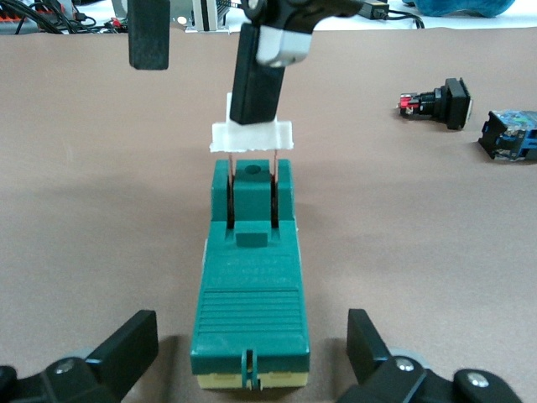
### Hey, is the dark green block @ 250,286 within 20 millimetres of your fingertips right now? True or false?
False

